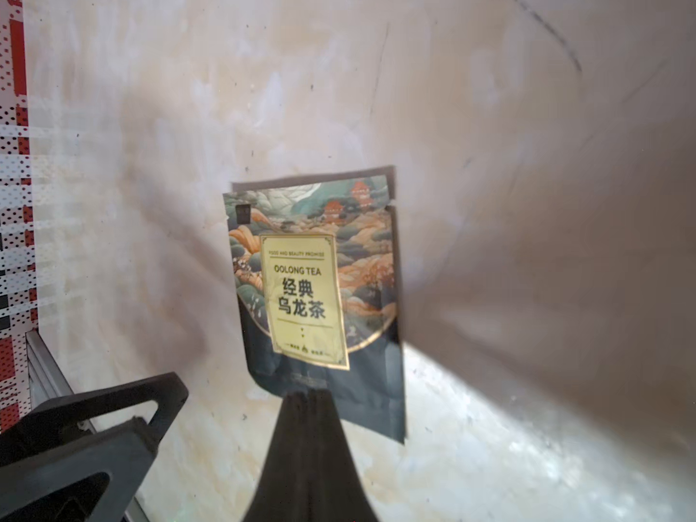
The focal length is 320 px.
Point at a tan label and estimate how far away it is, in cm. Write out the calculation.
Position in the image: (299, 256)
Edge pixels: (295, 234), (310, 362)
Size in pixels = sqrt((310 - 295)^2 + (362 - 234)^2) = 129 px
Real size ≈ 5.2 cm
Depth = focal length * real size / size in pixels = 320 * 5.2 / 129 = 12.9 cm
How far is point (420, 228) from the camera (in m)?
0.10
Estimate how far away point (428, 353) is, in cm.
10.8
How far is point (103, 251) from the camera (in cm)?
25.5
